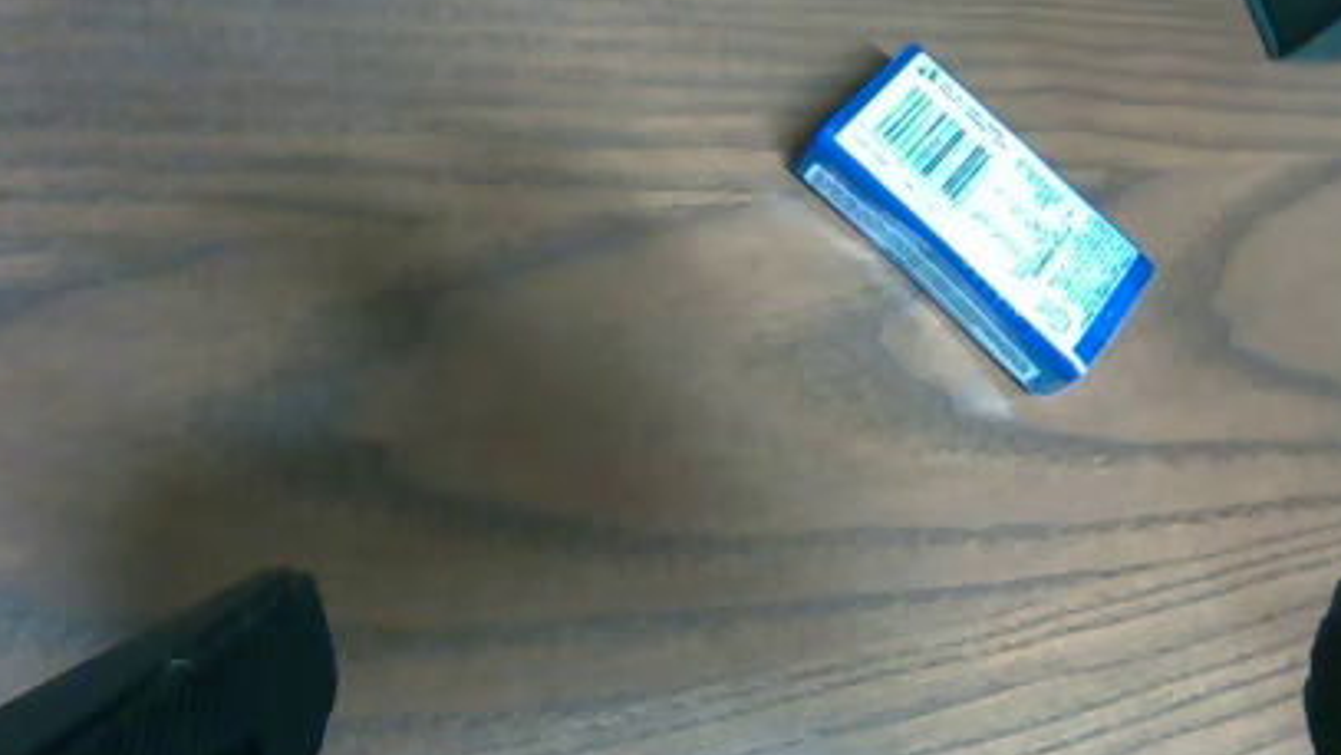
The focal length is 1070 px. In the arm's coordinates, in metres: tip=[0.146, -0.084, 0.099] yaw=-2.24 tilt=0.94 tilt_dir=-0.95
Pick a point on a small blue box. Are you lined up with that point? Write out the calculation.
Small blue box: pixel (947, 189)
Where the gripper would land if it went straight down: (585, 685)
Offset right in the picture ≈ 0.064 m
Offset up in the picture ≈ 0.099 m
Picture right, in the arm's axes = (cos(yaw), sin(yaw)) = (cos(-2.24), sin(-2.24)) = (-0.620, -0.784)
Picture up, in the arm's axes = (-sin(yaw), cos(yaw)) = (0.784, -0.620)
Move = offset right × picture right + offset up × picture up = 0.064 × (-0.620, -0.784) + 0.099 × (0.784, -0.620) = (0.038, -0.112) m
New position = tip + move = (0.146, -0.084) + (0.038, -0.112) = (0.184, -0.196) m
Length of the move = √(0.038² + (-0.112)²) = 0.118 m
Lined up (within 0.02 m)? 0.118 ≥ 0.02, so no
